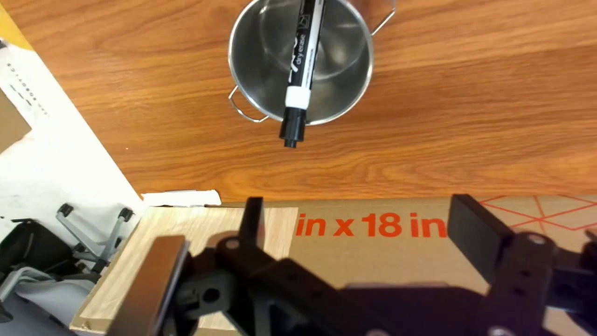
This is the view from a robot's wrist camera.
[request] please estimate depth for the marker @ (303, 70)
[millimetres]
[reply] Approx. 232 millimetres
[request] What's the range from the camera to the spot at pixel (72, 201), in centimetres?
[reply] Approx. 191.2 centimetres
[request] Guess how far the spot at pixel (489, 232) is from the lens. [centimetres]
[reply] Approx. 12.3 centimetres
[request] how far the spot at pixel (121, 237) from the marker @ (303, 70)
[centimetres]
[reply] Approx. 212.6 centimetres
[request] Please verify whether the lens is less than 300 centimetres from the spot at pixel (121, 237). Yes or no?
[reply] Yes
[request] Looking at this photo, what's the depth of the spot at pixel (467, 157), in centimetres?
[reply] Approx. 32.7 centimetres
